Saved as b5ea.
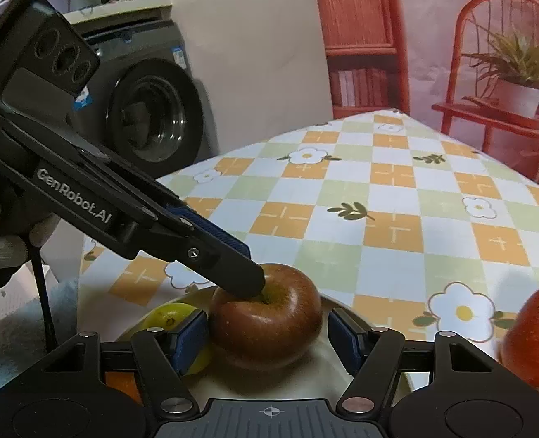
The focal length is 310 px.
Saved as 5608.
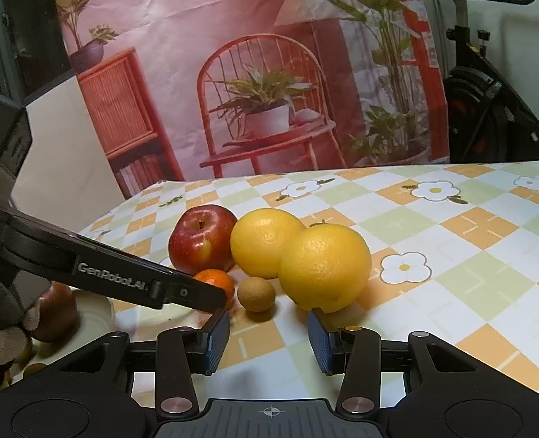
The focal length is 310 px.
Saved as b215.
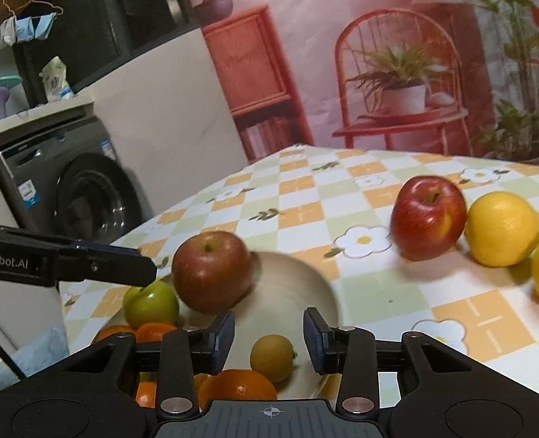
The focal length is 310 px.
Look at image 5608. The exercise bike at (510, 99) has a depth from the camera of 767 mm.
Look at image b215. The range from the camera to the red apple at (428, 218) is 195 mm.
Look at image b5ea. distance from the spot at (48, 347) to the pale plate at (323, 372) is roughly 234 mm
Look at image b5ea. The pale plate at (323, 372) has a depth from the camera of 162 mm.
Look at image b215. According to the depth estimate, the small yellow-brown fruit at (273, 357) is 146 mm from the camera.
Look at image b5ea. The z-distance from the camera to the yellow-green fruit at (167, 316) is 164 mm.
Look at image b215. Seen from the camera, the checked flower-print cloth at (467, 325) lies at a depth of 153 mm.
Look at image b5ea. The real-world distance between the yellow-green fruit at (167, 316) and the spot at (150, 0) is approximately 1246 mm.
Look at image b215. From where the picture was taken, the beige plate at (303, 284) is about 220 mm away.
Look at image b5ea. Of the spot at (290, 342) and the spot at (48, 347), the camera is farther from the spot at (48, 347).
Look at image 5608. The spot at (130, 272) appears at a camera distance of 126 mm.
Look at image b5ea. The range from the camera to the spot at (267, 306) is 137 mm.
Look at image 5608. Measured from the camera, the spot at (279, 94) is 903 mm away.
